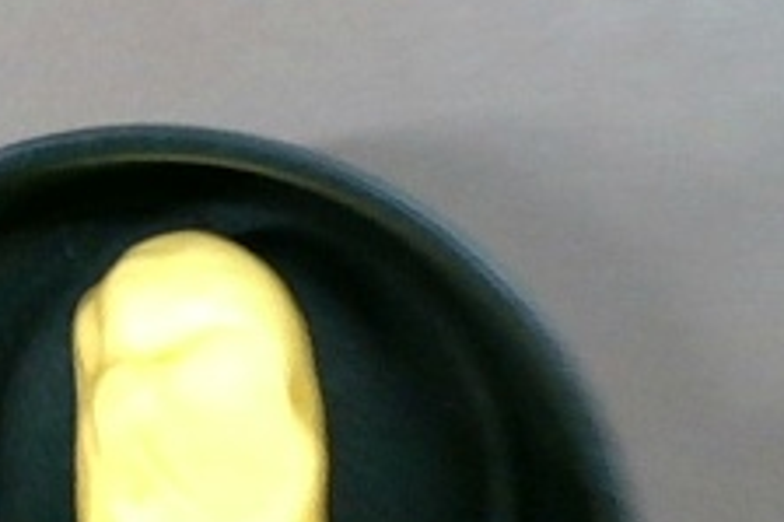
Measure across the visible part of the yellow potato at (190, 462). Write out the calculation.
Physical span ≈ 5.0 cm
Opposite edges: (80, 466), (328, 459)
Apparent span = √((328 − 80)² + (466 − 459)²) = 248 px
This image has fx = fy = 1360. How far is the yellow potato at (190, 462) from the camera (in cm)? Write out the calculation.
Distance = focal length × physical span ÷ apparent span = 1360 × 5.0 ÷ 248 = 27.4 cm
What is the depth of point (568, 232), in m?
0.321
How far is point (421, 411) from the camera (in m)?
0.320
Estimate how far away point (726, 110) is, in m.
0.320
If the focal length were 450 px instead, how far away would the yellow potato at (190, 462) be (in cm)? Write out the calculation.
Distance = focal length × physical span ÷ apparent span = 450 × 5.0 ÷ 248 = 9.1 cm
